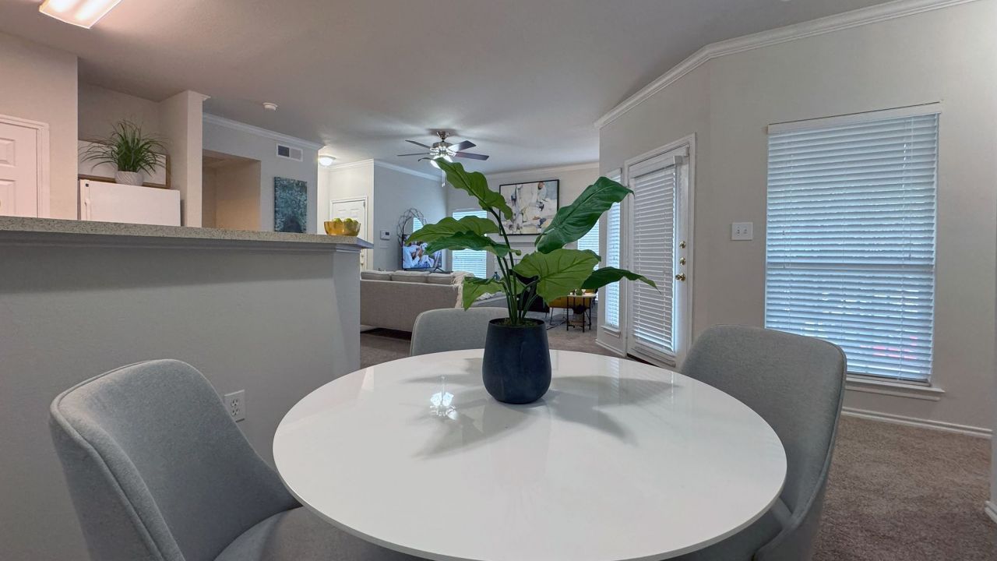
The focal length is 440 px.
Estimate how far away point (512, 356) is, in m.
0.881
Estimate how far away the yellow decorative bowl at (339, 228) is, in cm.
188.7
